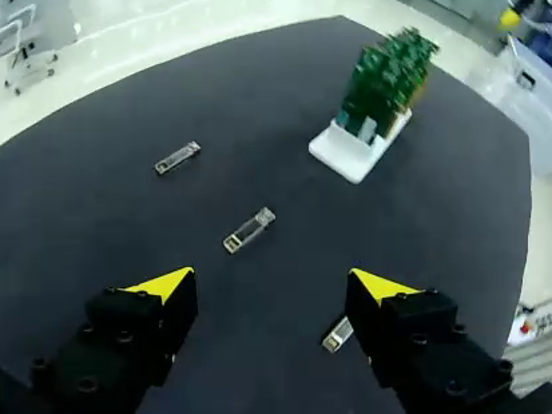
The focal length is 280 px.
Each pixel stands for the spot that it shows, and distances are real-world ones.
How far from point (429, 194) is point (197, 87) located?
1.246 ft

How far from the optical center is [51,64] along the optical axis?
1.677m

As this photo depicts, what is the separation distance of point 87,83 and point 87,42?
908mm

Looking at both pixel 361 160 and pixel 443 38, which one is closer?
pixel 361 160

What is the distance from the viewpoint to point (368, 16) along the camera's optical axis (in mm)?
3017

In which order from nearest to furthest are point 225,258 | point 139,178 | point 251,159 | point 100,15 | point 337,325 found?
point 337,325
point 225,258
point 139,178
point 251,159
point 100,15

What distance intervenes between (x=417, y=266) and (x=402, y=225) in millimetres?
55

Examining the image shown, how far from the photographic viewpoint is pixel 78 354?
0.172ft

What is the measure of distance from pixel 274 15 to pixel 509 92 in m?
2.522

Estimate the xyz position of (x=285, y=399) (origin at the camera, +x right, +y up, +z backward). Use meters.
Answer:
(0.007, -0.163, -0.195)

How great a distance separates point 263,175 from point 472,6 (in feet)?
19.179

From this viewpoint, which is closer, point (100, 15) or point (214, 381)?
point (214, 381)

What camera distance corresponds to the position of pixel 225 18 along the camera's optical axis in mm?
2394

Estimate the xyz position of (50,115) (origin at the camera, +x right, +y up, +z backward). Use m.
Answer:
(-0.360, 0.129, -0.321)

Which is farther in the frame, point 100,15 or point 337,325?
point 100,15

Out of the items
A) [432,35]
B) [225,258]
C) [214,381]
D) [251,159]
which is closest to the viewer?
[214,381]

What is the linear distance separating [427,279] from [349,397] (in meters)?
0.152

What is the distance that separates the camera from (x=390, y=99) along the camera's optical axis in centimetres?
26.7

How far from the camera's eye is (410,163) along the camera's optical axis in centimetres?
37.4

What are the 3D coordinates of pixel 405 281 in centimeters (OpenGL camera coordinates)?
(13.6, -8.2, -27.0)

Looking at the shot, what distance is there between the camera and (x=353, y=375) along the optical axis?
8.32 inches

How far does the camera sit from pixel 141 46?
1.919 meters

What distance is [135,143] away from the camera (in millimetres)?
320
